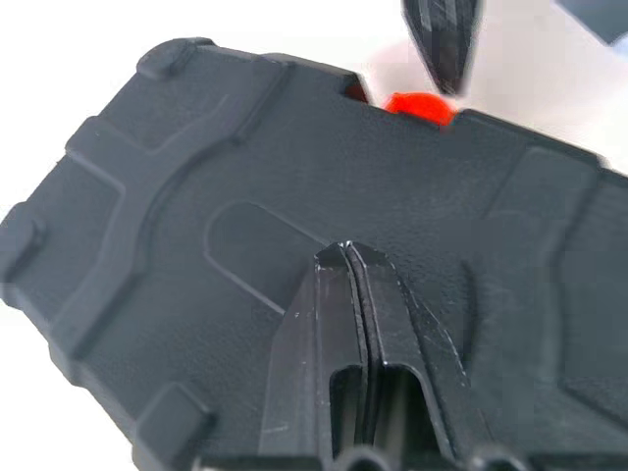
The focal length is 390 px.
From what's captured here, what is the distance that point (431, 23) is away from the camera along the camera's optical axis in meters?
0.15

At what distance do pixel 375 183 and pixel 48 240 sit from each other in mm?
129

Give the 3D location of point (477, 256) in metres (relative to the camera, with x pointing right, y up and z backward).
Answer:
(0.043, -0.005, -0.102)

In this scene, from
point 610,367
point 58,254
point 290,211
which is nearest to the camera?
point 610,367

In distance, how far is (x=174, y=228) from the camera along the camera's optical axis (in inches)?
5.11

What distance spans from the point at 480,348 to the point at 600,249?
4.1 cm

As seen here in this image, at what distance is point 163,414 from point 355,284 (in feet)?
0.25

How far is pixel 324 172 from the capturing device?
0.404 ft

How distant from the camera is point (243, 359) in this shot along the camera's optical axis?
0.10m

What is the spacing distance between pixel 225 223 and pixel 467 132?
81mm

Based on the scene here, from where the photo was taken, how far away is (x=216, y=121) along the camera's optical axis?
146mm

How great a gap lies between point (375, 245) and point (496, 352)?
40 mm

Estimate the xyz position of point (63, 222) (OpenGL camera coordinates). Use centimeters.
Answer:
(-9.9, 0.6, -15.2)

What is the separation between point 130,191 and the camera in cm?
14.3

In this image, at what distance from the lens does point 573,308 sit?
92mm

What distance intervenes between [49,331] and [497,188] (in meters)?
0.15

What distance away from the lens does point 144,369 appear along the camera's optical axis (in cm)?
11.6

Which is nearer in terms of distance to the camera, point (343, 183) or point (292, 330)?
point (292, 330)

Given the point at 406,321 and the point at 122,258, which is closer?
the point at 406,321

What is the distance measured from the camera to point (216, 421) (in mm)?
100

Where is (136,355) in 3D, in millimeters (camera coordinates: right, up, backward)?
(-54, -36, -118)

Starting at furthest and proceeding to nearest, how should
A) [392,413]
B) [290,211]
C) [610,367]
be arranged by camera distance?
[290,211] → [610,367] → [392,413]
